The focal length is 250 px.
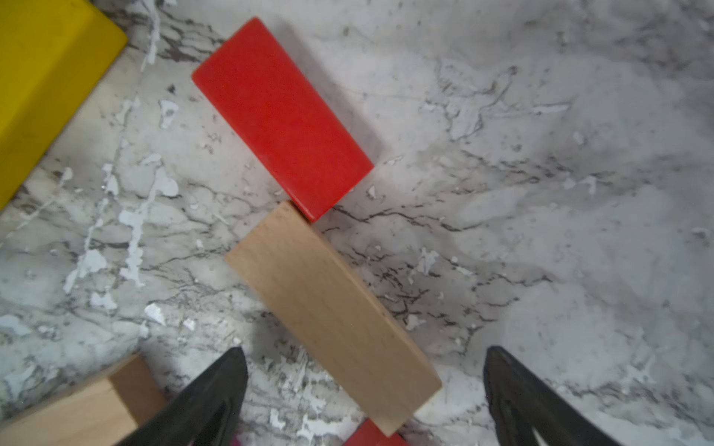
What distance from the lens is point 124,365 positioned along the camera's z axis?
0.094 meters

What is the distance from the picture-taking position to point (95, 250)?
0.097 m

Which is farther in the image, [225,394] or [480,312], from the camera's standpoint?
[480,312]

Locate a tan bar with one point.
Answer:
[332, 309]

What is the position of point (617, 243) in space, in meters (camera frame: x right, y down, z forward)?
(0.118, 0.010, 0.114)

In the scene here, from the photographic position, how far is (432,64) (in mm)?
101

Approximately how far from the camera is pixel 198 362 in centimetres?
10.3

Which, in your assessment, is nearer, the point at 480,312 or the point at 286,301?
the point at 286,301

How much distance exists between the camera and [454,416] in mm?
114

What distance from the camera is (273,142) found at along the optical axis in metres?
0.085

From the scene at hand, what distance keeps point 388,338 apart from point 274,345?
0.160 ft

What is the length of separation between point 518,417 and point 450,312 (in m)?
0.039

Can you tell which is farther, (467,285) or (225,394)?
(467,285)

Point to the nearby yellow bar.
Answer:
(46, 77)

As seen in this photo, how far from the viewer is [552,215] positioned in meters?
0.111

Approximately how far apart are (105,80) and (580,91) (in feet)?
0.621

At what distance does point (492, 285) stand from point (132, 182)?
15.2 centimetres

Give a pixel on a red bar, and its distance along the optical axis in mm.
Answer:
(282, 115), 84 mm

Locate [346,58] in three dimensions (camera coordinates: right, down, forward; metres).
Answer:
(-0.005, -0.060, 0.099)

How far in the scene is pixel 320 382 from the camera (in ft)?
0.353
